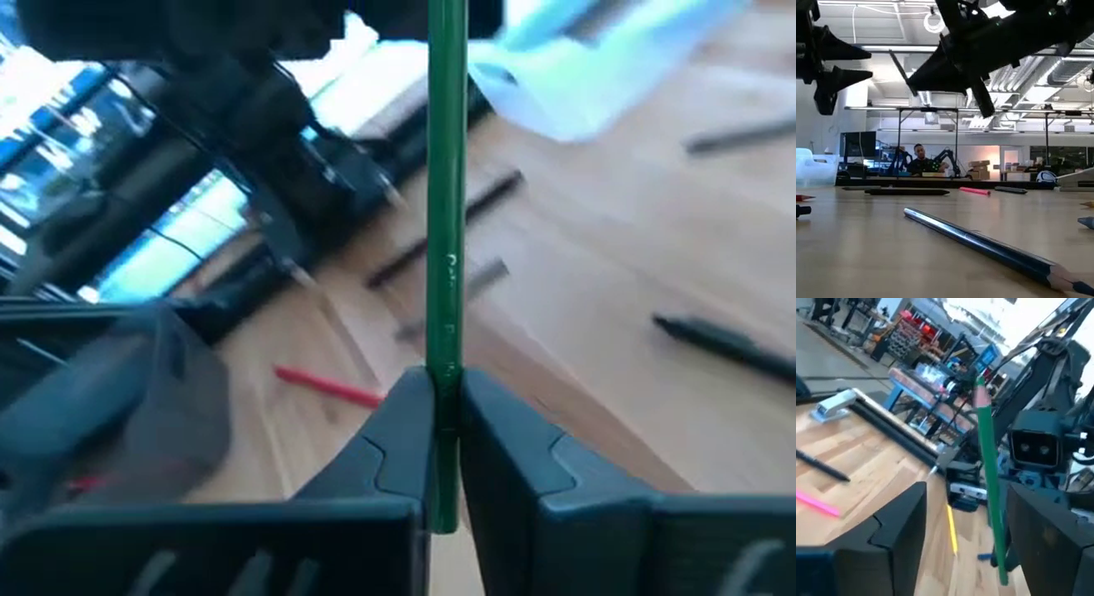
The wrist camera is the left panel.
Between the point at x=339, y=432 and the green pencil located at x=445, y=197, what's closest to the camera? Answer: green pencil located at x=445, y=197
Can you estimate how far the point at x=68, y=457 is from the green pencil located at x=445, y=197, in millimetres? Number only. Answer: 501
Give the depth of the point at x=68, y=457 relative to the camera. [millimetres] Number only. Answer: 469
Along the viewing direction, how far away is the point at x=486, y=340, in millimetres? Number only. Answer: 324
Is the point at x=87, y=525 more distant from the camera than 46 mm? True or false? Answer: False.
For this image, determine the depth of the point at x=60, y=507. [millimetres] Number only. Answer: 445
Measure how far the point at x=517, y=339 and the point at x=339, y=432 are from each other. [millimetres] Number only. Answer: 127
